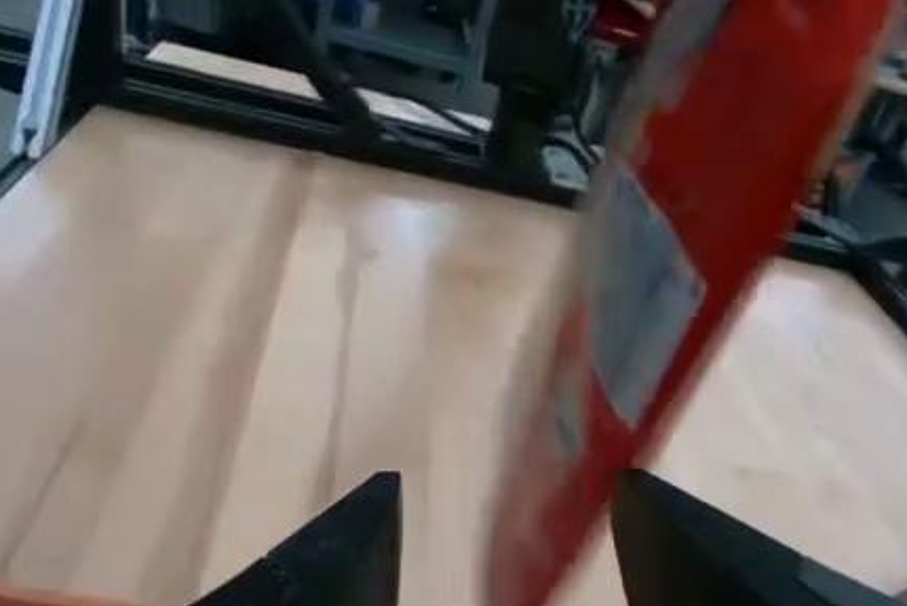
left/right + up/down from the gripper's centerline to the popcorn bag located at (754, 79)
Answer: 3.2 cm right, then 6.1 cm up.
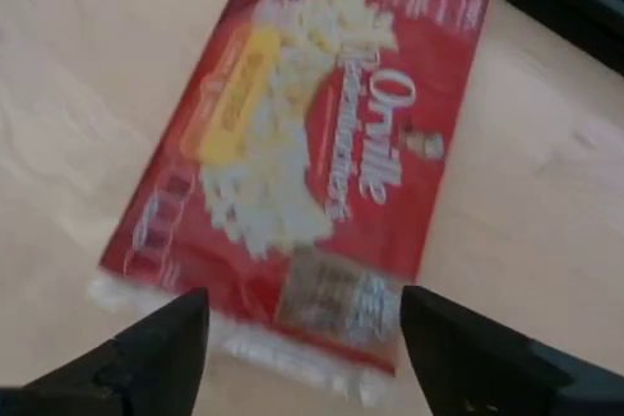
left/right + up/down from the gripper's centerline to the popcorn bag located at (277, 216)
Answer: 0.6 cm left, then 1.2 cm up.
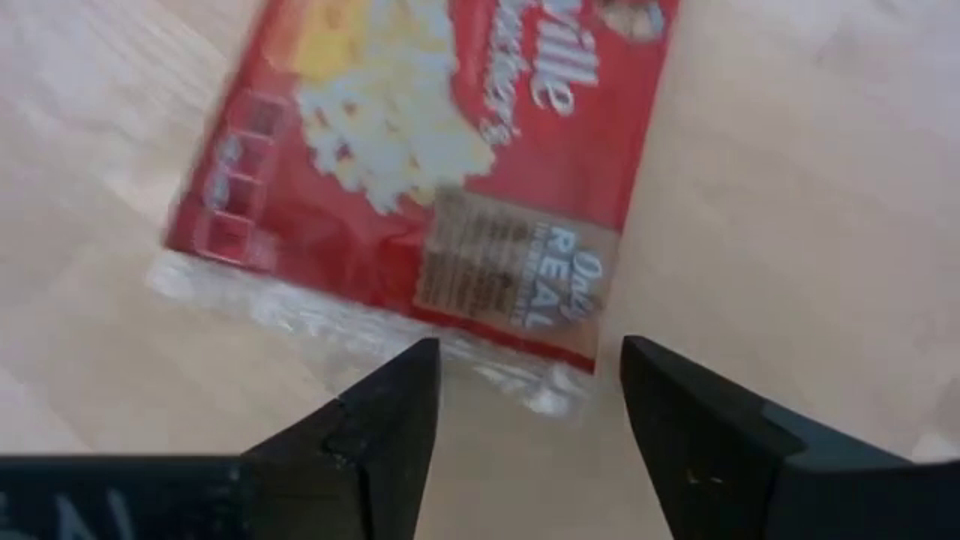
left/right + up/down from the gripper's centerline to the popcorn bag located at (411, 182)
Answer: 2.6 cm left, then 3.7 cm up.
